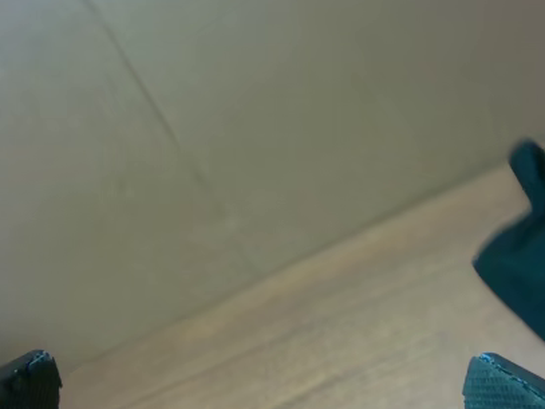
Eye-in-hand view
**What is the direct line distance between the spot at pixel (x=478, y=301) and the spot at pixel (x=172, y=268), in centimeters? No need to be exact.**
About 42cm, straight-line.

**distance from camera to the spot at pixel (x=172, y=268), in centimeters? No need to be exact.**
Its depth is about 65cm.

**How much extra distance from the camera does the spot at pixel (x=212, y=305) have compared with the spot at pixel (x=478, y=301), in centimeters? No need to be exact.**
The spot at pixel (x=212, y=305) is 27cm farther back.

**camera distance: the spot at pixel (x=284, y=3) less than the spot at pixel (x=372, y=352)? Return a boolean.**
False

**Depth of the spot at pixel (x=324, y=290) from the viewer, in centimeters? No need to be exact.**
55cm or so.

